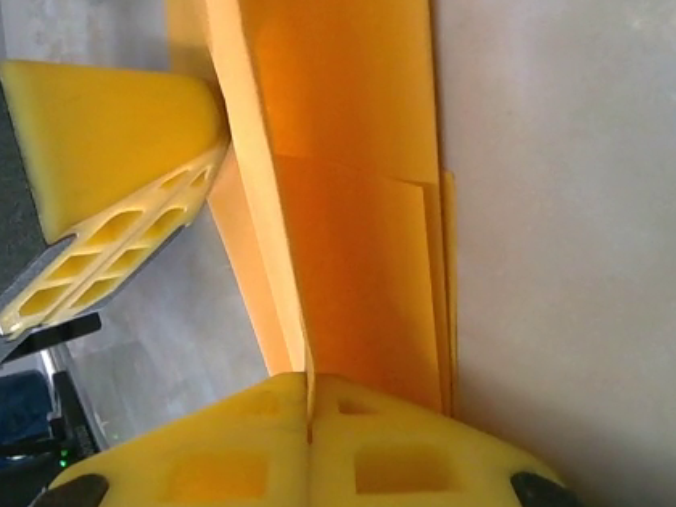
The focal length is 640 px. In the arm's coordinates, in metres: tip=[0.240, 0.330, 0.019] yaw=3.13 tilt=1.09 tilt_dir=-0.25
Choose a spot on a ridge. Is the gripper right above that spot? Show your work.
Ridge: at (245, 100)
Spot straight below the gripper: (372, 385)
Error right in the image ≈ -0.020 m
Error up in the image ≈ 0.043 m
Image right, in the arm's axes = (cos(yaw), sin(yaw)) = (cos(3.13), sin(3.13)) = (-1.000, 0.012)
Image up, in the arm's axes = (-sin(yaw), cos(yaw)) = (-0.012, -1.000)
Move = error right × image right + error up × image up = -0.020 × (-1.000, 0.012) + 0.043 × (-0.012, -1.000) = (0.019, -0.043) m
Target = tip + move = (0.240, 0.330) + (0.019, -0.043) = (0.259, 0.287) m
Length of the move = √(0.019² + (-0.043)²) = 0.047 m
Lined up (within 0.02 m)? 0.047 ≥ 0.02, so no
